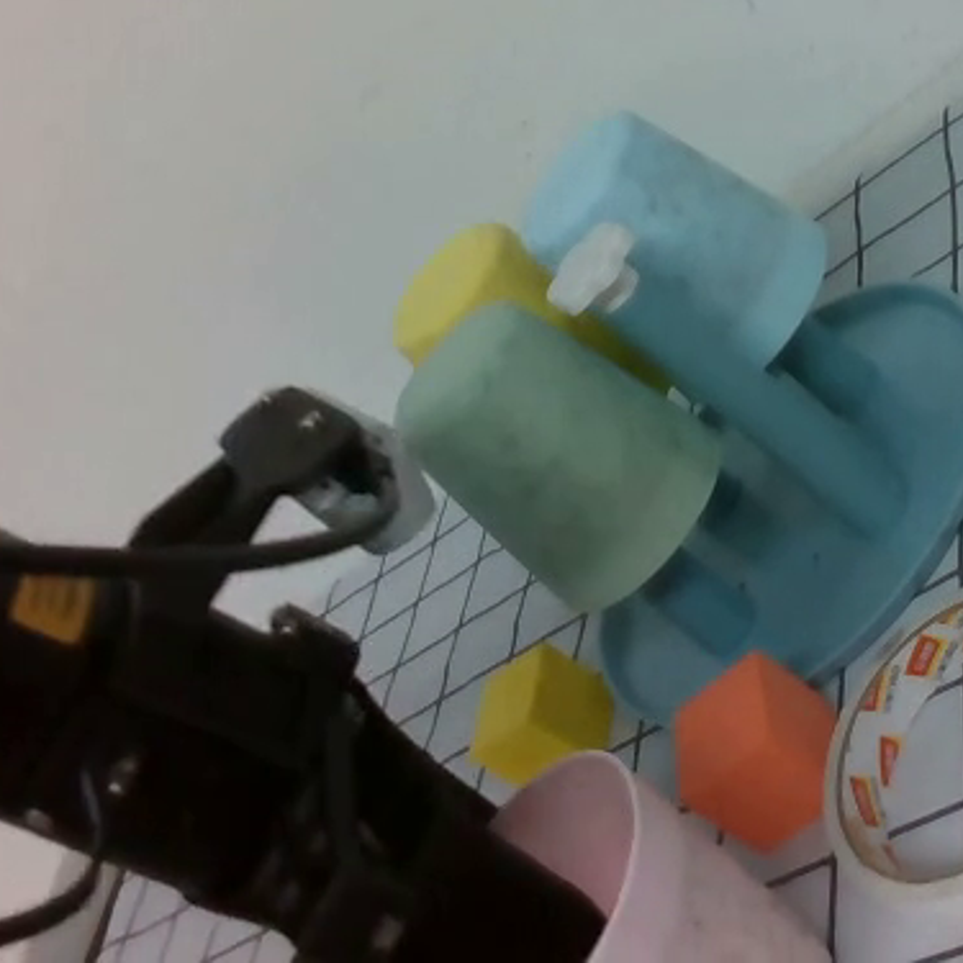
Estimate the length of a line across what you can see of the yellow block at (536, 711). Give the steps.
Physical size: about 5.1 cm
Edge pixels: (473, 739), (603, 682)
Size in pixels = sqrt((603 - 473)^2 + (739 - 682)^2) = 142 px
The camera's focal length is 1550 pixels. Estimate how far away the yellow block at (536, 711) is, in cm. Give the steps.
Depth = focal length * physical size / size in pixels = 1550 * 5.1 / 142 = 55.7 cm
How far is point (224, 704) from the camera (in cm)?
34.6
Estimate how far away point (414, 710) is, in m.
0.705
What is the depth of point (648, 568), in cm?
49.7
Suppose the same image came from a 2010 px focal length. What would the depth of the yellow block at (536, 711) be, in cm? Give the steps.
Depth = focal length * physical size / size in pixels = 2010 * 5.1 / 142 = 72.2 cm
